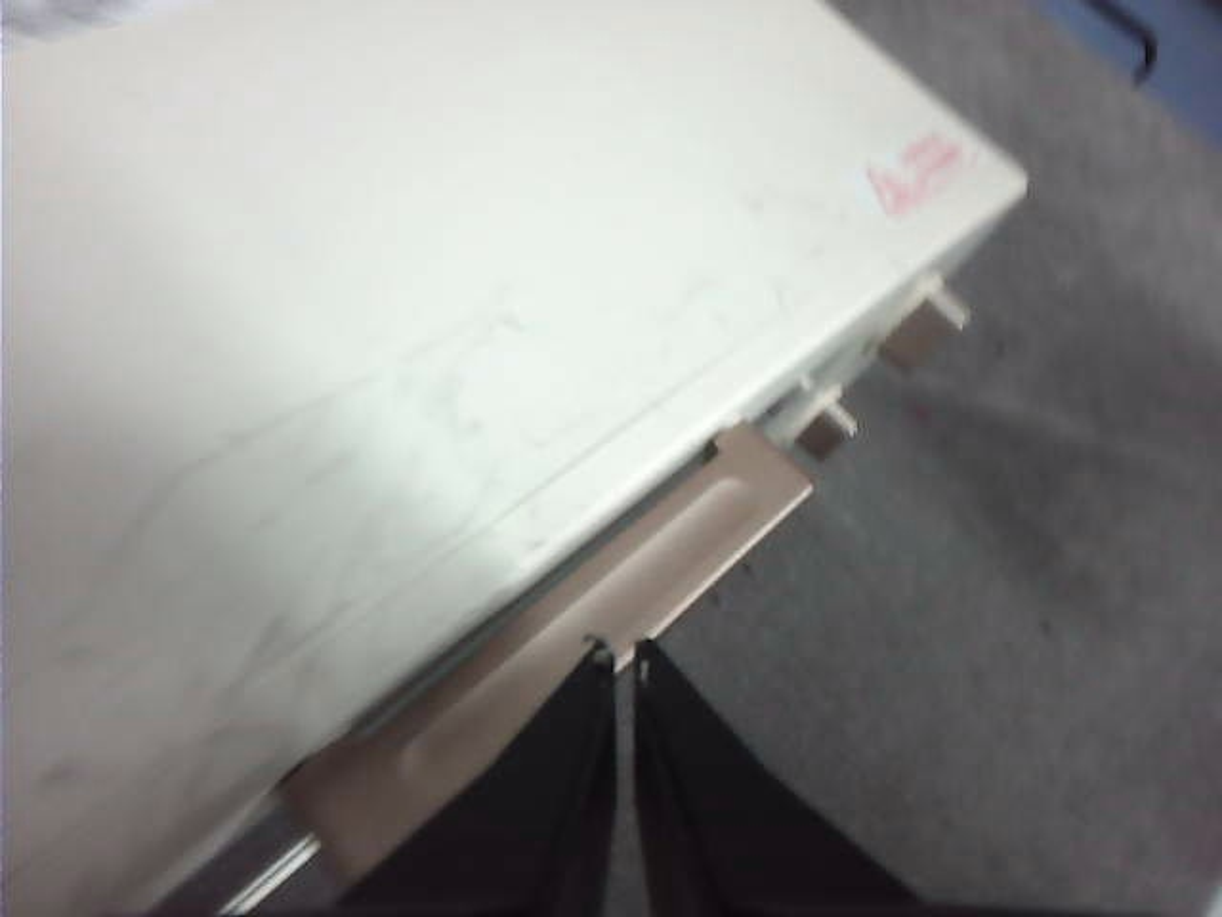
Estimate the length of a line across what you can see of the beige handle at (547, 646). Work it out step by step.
Actual size: about 13.3 cm
Endpoints: (315, 833), (786, 455)
Size in the image = sqrt((786 - 315)^2 + (833 - 455)^2) = 604 px
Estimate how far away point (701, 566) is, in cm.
19.8
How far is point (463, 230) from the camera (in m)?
0.213
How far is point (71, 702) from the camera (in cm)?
14.4
